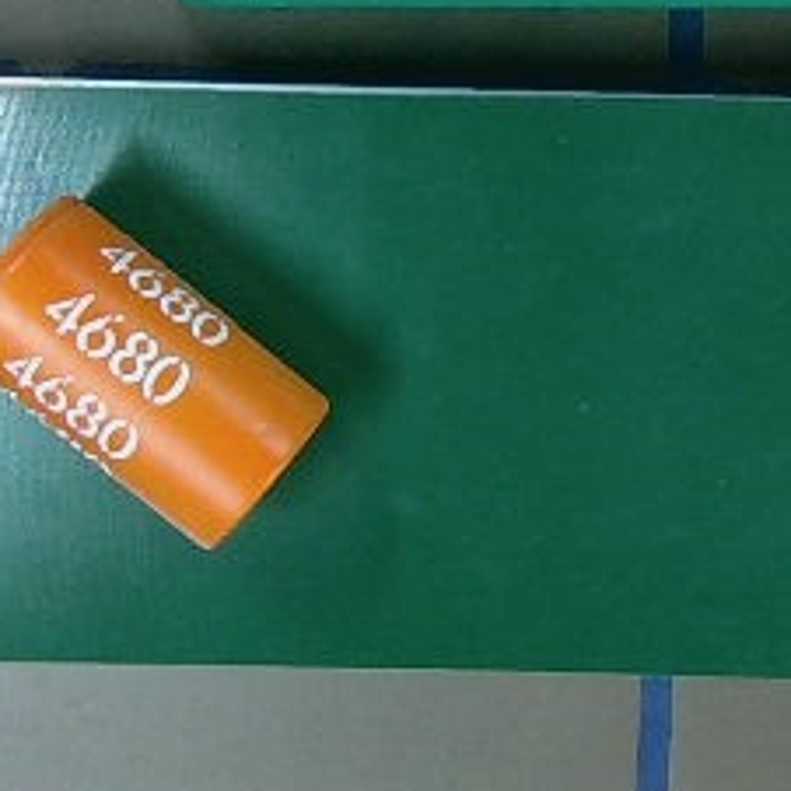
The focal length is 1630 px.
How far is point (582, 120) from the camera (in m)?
0.401
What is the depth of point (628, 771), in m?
0.497
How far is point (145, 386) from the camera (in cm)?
38.7
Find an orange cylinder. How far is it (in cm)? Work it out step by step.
Pixel: (127, 362)
Edges: (74, 446), (198, 291)
Size in pixels = √((198 - 74)² + (446 - 291)²) = 198 px
Real size ≈ 4.7 cm
Distance = focal length × real size / size in pixels = 1630 × 4.7 / 198 = 38.7 cm
